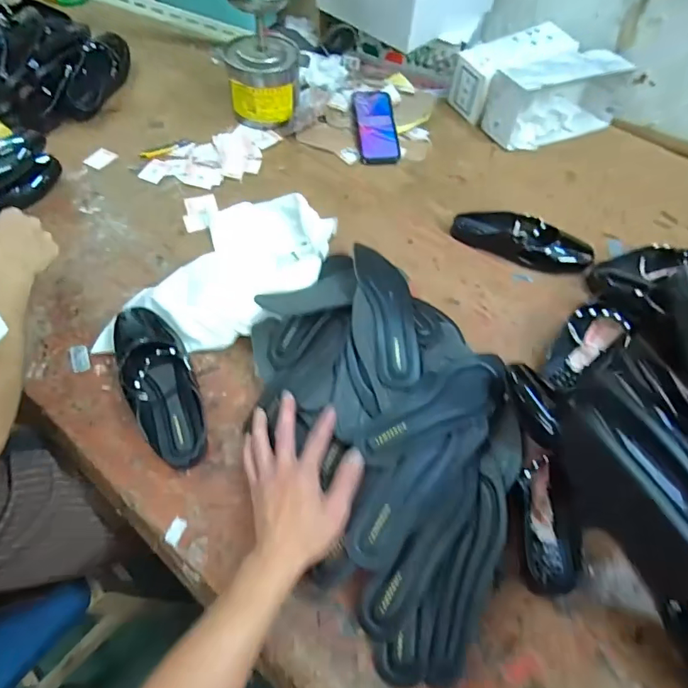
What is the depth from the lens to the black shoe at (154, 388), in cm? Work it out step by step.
Edges: (132, 307), (189, 469)
Physical size across the view ≈ 21.1 cm
Size in the image = √((189 − 132)² + (469 − 307)²) = 172 px
Focal length ≈ 460 px
Distance from the camera = focal length × physical size / size in the image = 460 × 21.1 / 172 = 56.4 cm
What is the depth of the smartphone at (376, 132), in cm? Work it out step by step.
Edges: (370, 90), (381, 164)
Physical size across the view ≈ 14.5 cm
Size in the image = √((381 − 370)² + (164 − 90)²) = 75 px
Distance from the camera = focal length × physical size / size in the image = 460 × 14.5 / 75 = 88.9 cm
